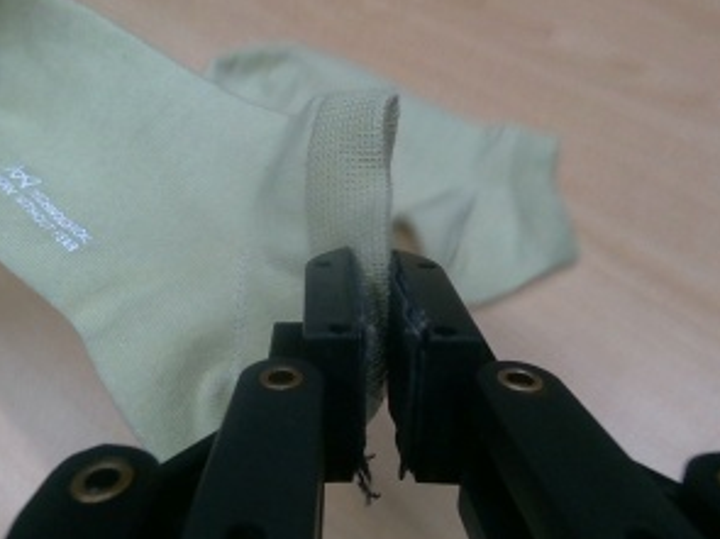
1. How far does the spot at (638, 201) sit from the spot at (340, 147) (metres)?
0.199 metres
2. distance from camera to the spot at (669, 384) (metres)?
0.214 metres
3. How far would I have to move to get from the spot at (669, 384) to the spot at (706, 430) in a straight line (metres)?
0.019 metres
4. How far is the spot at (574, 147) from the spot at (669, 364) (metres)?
0.109 metres
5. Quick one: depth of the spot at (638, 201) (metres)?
0.252 metres
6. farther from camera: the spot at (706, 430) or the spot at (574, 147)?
the spot at (574, 147)
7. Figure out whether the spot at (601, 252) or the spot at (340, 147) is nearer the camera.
the spot at (340, 147)
